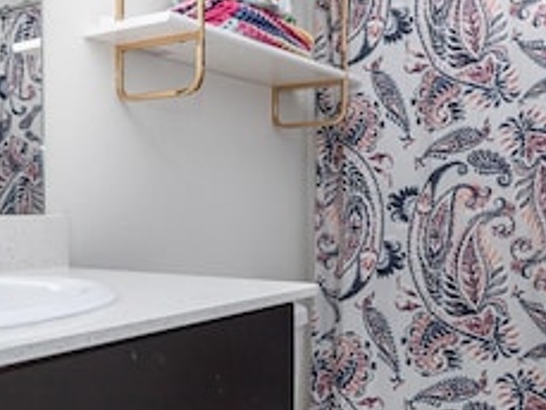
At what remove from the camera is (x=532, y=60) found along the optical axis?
182 centimetres

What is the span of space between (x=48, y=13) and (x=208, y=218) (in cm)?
58

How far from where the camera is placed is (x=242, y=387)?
0.98 meters

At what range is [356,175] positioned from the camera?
2.02m

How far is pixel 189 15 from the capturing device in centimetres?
137

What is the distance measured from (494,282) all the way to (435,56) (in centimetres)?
60

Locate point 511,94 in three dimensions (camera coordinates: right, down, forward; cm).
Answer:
(58, -27, 184)

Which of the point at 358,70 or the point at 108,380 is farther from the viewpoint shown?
the point at 358,70

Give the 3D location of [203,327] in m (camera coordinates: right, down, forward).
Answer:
(-0.09, 0.16, 0.92)

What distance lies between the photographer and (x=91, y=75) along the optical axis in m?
1.40

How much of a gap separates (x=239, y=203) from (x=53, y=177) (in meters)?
0.56

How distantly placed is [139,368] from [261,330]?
25 cm

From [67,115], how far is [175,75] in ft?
0.97

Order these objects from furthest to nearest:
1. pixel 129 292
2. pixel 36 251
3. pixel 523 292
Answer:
1. pixel 523 292
2. pixel 36 251
3. pixel 129 292

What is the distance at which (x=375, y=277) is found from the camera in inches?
78.0

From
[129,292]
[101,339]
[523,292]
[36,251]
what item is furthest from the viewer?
[523,292]

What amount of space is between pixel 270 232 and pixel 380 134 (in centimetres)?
39

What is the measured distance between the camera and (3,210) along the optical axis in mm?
1286

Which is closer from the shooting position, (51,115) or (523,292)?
(51,115)

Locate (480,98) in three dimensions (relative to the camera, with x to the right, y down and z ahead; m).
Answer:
(0.51, -0.26, 1.87)

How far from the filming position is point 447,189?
6.23 ft

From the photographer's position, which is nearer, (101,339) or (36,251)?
(101,339)

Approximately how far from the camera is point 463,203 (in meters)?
1.88
